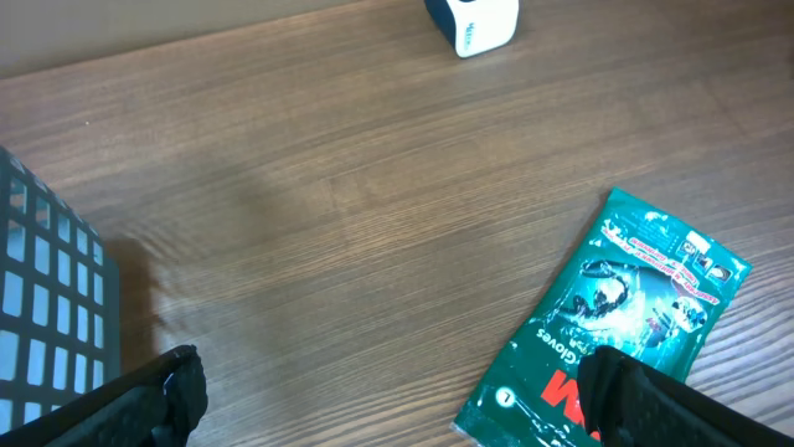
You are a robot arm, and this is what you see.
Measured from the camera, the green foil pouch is 367 millimetres away.
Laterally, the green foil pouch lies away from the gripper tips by 226 millimetres to the right.
